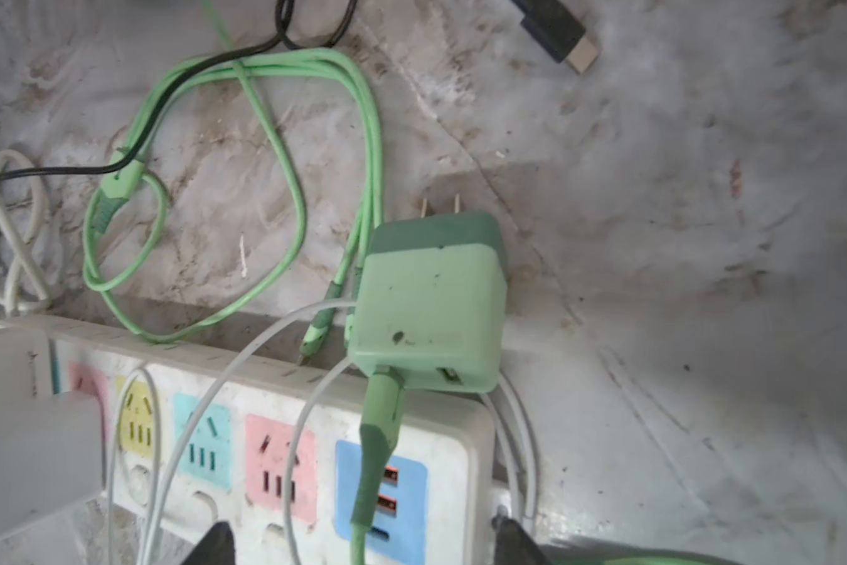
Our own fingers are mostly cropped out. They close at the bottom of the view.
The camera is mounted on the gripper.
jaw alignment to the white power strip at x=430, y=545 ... right: 2.0 centimeters, then down: 3.4 centimeters
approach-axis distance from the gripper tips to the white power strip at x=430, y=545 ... 2.4 centimeters
